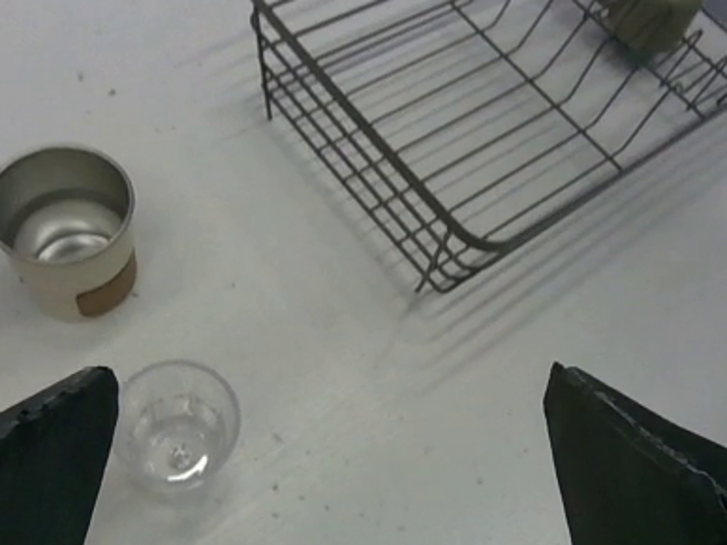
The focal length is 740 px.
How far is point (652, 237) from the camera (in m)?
0.559
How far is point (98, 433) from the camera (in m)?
0.143
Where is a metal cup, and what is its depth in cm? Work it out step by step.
Pixel: (59, 205)
Edges: (57, 147), (62, 318)
Span in the image = sqrt((62 - 57)**2 + (318 - 147)**2) = 171 px
Physical span ~ 9.9 cm
Depth = focal length * physical span / span in the image = 740 * 9.9 / 171 = 42.8 cm
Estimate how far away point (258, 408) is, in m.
0.439
